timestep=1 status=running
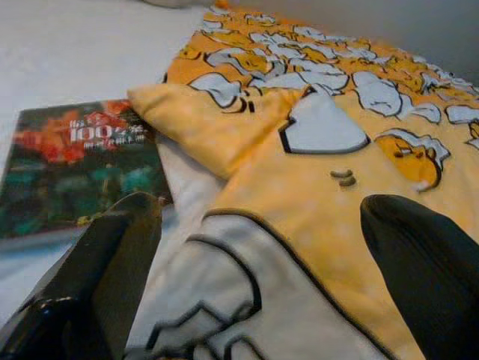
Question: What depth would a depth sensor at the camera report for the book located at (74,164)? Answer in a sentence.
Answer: I'd estimate 29.6 cm.

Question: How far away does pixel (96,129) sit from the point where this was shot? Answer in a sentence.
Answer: The depth is 34.2 cm.

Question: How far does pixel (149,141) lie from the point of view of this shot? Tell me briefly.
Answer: Maybe 33.8 cm.

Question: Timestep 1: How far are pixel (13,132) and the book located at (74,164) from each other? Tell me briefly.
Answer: Estimated: 10.2 cm.

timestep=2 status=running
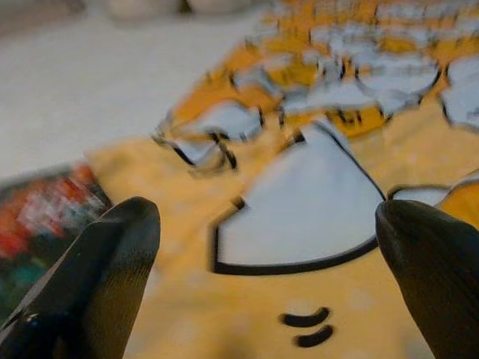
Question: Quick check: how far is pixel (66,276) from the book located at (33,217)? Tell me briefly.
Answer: Best guess: 29.3 cm.

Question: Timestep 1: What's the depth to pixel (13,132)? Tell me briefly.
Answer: 33.6 cm from the camera.

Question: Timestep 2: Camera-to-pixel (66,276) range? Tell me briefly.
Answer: 6.2 cm from the camera.

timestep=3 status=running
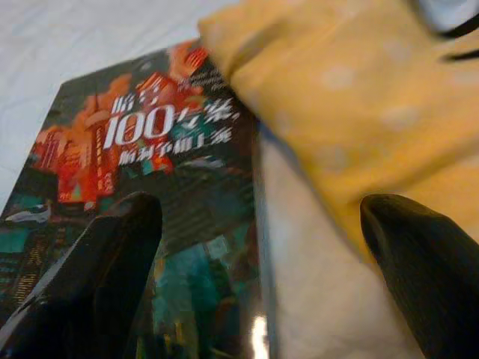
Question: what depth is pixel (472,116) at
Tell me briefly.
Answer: 9.3 cm.

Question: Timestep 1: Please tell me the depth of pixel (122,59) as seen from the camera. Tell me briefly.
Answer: Roughly 57.3 cm from the viewpoint.

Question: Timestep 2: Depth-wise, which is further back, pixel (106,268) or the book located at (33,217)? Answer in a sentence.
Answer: The book located at (33,217) is further away.

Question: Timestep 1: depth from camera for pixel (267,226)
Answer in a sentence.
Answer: Pixel (267,226) sits about 22.4 cm away.

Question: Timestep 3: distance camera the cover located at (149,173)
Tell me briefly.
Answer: Approximately 15.2 cm.

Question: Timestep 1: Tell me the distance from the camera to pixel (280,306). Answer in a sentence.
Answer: I'd estimate 22.1 cm.

